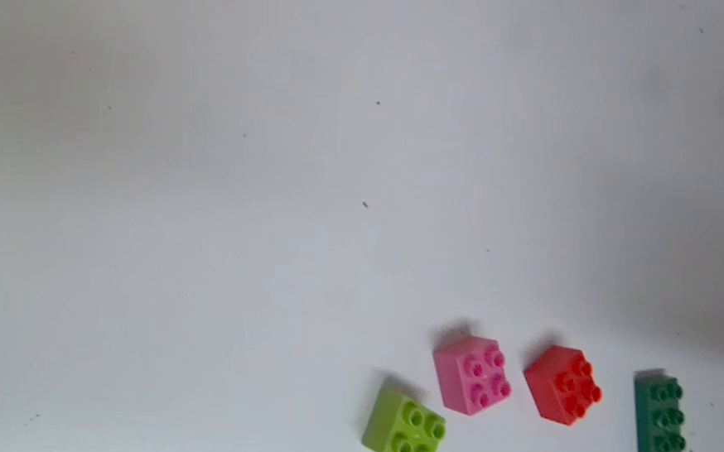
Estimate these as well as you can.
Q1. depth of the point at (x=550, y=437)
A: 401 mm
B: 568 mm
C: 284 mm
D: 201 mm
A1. A

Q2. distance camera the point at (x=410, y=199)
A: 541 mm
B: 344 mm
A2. B

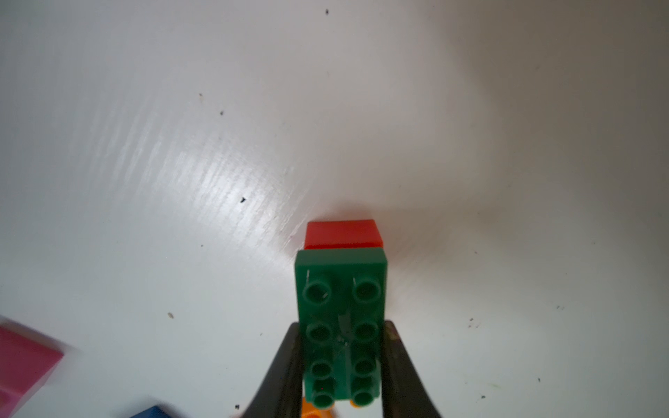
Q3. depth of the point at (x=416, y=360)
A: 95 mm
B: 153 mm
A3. B

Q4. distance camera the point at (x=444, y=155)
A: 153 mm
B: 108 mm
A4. B

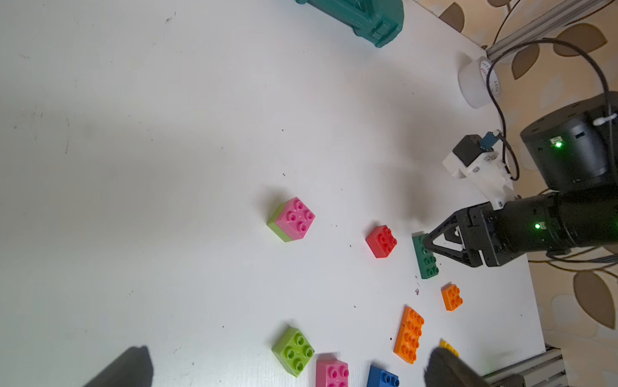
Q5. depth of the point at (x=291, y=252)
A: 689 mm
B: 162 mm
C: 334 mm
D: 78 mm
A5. C

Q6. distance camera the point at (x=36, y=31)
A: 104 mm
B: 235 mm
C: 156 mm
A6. B

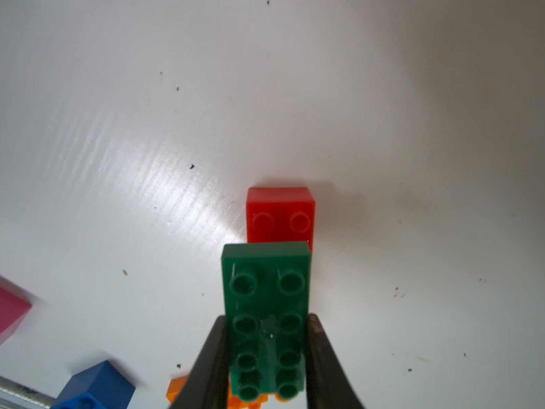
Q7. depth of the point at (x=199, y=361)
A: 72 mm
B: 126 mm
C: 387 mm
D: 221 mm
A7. A

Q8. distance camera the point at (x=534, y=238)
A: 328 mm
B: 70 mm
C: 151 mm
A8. C

